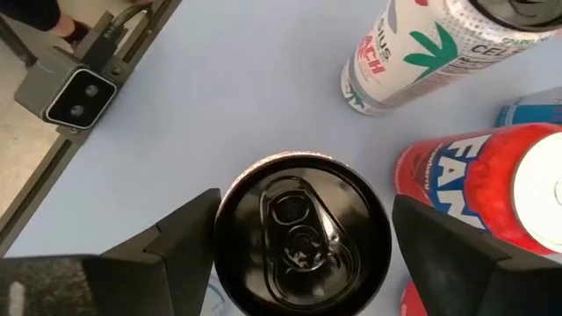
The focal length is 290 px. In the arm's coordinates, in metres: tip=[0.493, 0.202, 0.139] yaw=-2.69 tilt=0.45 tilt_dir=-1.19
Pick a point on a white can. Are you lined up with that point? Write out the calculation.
White can: pixel (435, 39)
Spot straight below the gripper: (311, 208)
Error right in the image ≈ 0.048 m
Error up in the image ≈ 0.065 m
Image right, in the arm's axes = (cos(yaw), sin(yaw)) = (cos(-2.69), sin(-2.69)) = (-0.900, -0.436)
Image up, in the arm's axes = (-sin(yaw), cos(yaw)) = (0.436, -0.900)
Move = error right · image right + error up · image up = 0.048 · (-0.900, -0.436) + 0.065 · (0.436, -0.900) = (-0.015, -0.079) m
Goal = tip + move = (0.493, 0.202) + (-0.015, -0.079) = (0.478, 0.123) m
Length of the move = √((-0.015)² + (-0.079)²) = 0.080 m
Lined up (within 0.02 m)? 0.080 ≥ 0.02, so no
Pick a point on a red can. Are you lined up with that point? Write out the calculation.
Red can: pixel (485, 175)
Spot straight below the gripper: (311, 208)
Error right in the image ≈ 0.087 m
Error up in the image ≈ 0.014 m
Image right, in the arm's axes = (cos(yaw), sin(yaw)) = (cos(-2.69), sin(-2.69)) = (-0.900, -0.436)
Image up, in the arm's axes = (-sin(yaw), cos(yaw)) = (0.436, -0.900)
Move = error right · image right + error up · image up = 0.087 · (-0.900, -0.436) + 0.014 · (0.436, -0.900) = (-0.072, -0.051) m
Goal = tip + move = (0.493, 0.202) + (-0.072, -0.051) = (0.421, 0.151) m
Length of the move = √((-0.072)² + (-0.051)²) = 0.088 m
Lined up (within 0.02 m)? 0.088 ≥ 0.02, so no
